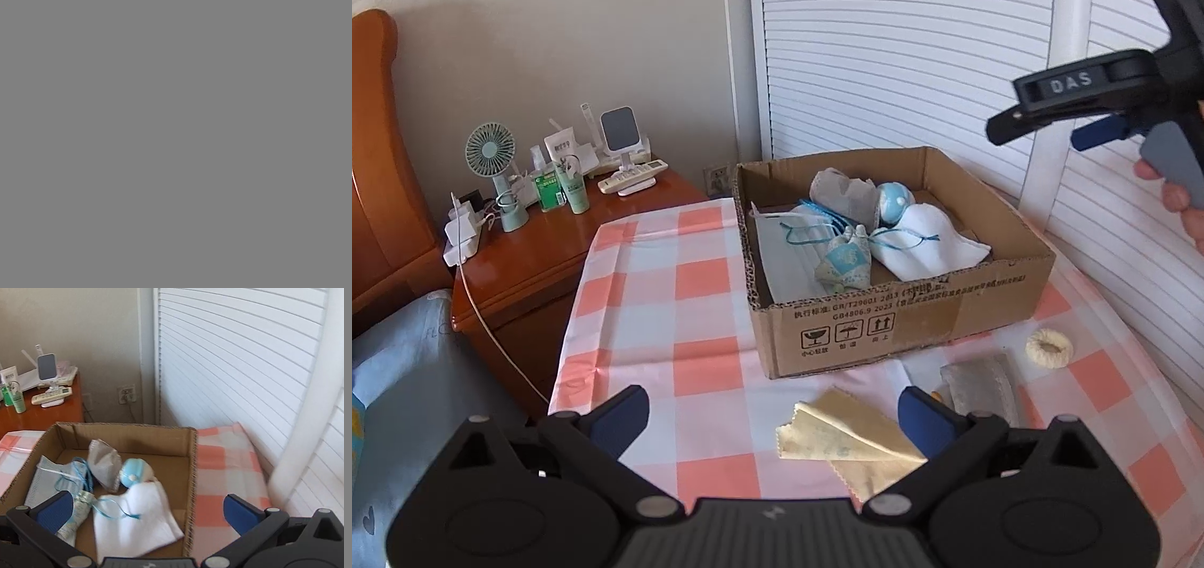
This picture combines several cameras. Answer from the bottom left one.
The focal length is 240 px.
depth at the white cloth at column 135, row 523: 27.9 centimeters
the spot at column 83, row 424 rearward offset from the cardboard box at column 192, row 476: 9.5 centimeters
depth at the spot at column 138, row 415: 116.2 centimeters
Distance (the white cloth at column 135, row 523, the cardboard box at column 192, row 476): 9.5 centimeters
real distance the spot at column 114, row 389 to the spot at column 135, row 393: 10.6 centimeters
